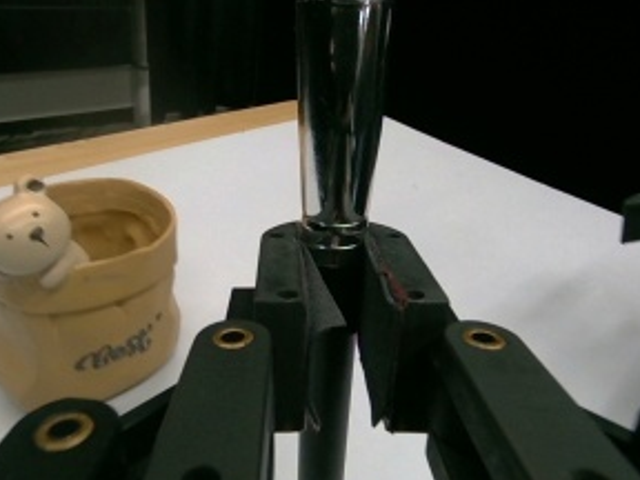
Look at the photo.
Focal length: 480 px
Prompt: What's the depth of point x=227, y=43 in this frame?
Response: 227.8 cm

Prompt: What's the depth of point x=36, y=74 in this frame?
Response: 145.9 cm

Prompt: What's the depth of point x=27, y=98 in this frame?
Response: 147.4 cm

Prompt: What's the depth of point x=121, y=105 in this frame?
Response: 169.1 cm

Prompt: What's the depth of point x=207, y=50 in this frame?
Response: 222.0 cm

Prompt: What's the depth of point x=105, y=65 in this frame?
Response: 159.7 cm

